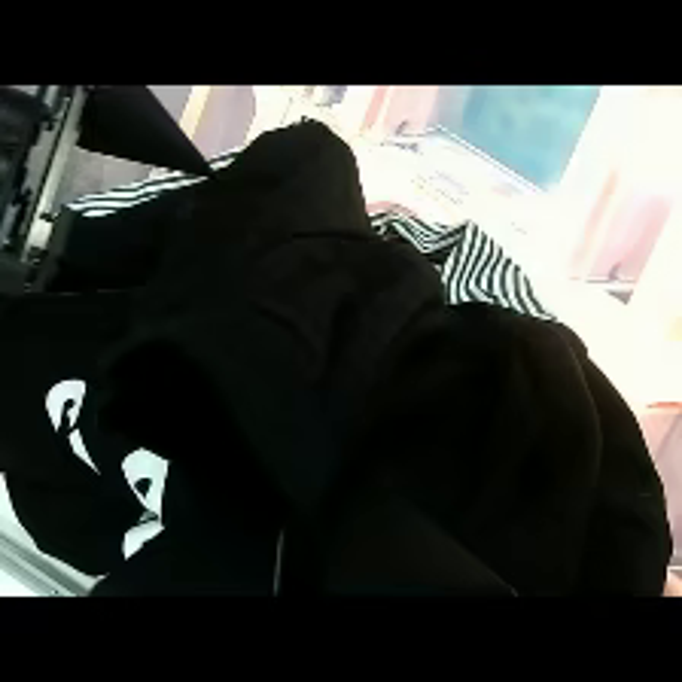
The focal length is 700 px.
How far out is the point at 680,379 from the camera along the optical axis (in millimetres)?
434

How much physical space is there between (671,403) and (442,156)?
225 millimetres

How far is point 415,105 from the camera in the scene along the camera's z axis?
51.0 cm

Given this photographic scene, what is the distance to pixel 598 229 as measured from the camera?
457mm

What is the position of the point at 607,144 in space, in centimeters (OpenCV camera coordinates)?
(20.3, -15.2, 45.8)

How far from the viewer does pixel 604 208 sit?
0.46 metres

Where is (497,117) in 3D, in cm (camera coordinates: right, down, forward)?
(14.0, -18.1, 48.6)

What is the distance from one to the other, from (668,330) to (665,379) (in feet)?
0.10

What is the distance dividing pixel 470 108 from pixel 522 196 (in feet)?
0.25

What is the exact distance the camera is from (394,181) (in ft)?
1.67

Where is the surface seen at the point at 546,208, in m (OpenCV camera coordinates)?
(0.168, -0.114, 0.470)

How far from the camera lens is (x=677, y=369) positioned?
0.43 meters

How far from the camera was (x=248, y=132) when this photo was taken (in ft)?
1.84

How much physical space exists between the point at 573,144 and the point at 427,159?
3.83 inches

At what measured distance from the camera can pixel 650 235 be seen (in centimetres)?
44.6

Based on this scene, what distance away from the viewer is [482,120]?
49.1 cm

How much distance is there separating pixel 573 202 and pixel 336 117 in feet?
0.61

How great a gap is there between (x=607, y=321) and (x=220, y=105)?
346 mm
